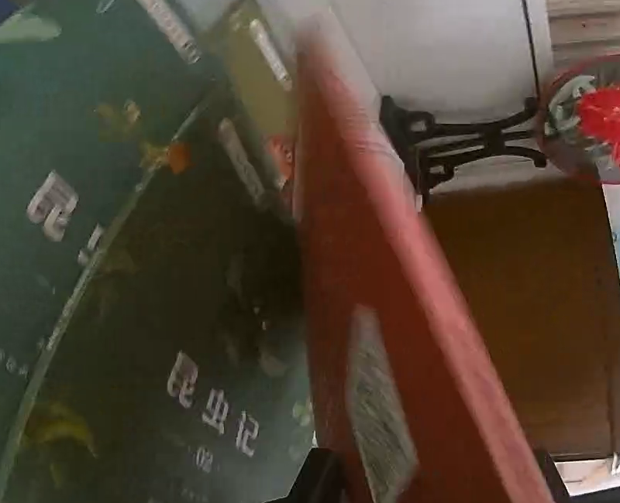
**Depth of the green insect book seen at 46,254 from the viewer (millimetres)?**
It's roughly 127 millimetres from the lens.

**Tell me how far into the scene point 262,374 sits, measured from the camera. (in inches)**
Maybe 8.5 inches.

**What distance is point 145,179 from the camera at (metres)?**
Approximately 0.167 metres.

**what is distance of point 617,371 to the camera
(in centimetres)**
Approximately 40.9 centimetres.

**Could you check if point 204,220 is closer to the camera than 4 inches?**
no

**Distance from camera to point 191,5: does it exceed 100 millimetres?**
yes

